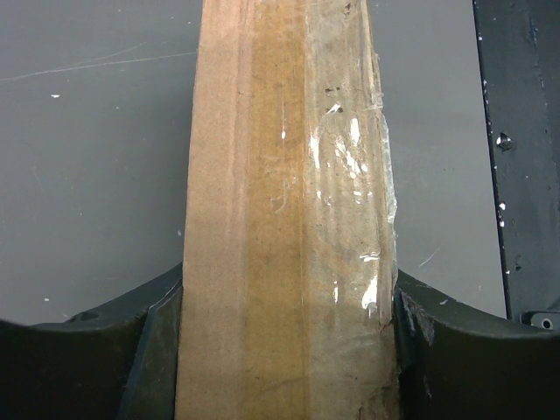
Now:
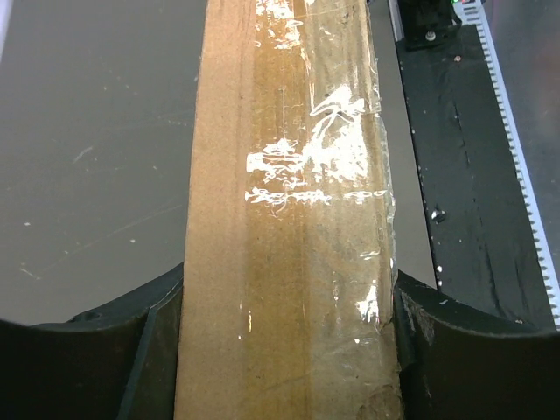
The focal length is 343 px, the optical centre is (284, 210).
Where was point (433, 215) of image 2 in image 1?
[498, 141]
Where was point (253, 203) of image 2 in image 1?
moved
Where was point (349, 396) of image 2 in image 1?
moved
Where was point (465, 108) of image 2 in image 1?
[540, 25]
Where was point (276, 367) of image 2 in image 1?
moved
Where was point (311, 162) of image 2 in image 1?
moved
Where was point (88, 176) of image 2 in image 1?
out of view
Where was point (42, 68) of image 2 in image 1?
out of view
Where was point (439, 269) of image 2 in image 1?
[502, 206]
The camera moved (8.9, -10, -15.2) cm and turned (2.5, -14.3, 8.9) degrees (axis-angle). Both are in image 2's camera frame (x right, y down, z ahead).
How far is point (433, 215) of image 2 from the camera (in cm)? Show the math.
In image 1: (498, 141)
Lens distortion: small
Without the rotation = (498, 141) rotated by (-2.5, 14.3, -8.9) degrees = (622, 97)
Parallax in x = 622 - 433 = 189 px
Pixels from centre = 622 - 284 = 338 px
Depth = (focal length * move right - pixels from centre * move ahead) / parallax = (343 * 8.9 - 338 * (-15.2)) / 189 = (3052.7 - (-5137.6)) / 189 = 8190.3 / 189 = 43.3 cm
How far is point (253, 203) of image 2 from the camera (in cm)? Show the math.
In image 1: it moved, so can't triangulate
Estimated depth ≈ 9.9 cm
